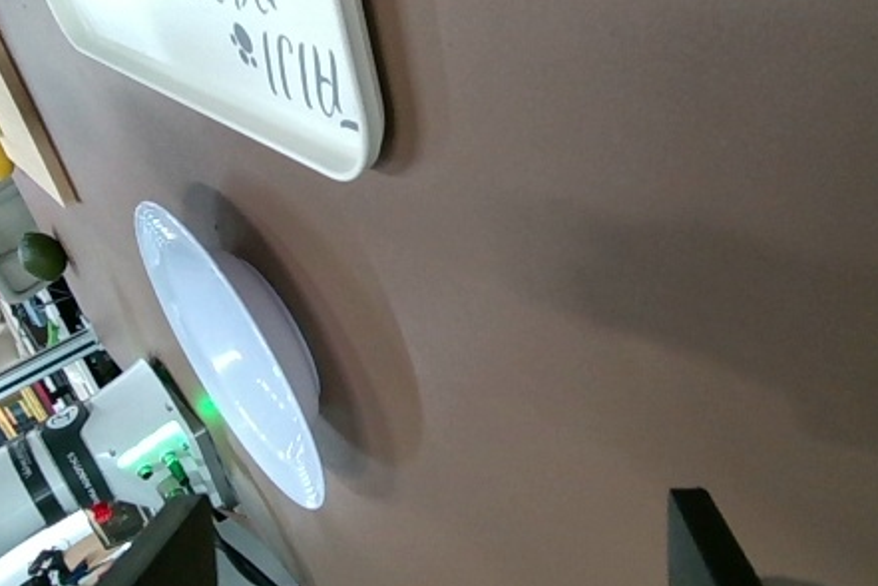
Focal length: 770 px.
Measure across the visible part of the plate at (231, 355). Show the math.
Real span ≈ 18.2 cm
Edge pixels: (155, 204), (326, 478)
Span in pixels = √((326 - 155)² + (478 - 204)²) = 323 px
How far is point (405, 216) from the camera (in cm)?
29.5
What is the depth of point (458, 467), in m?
0.36
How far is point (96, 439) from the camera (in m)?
0.89
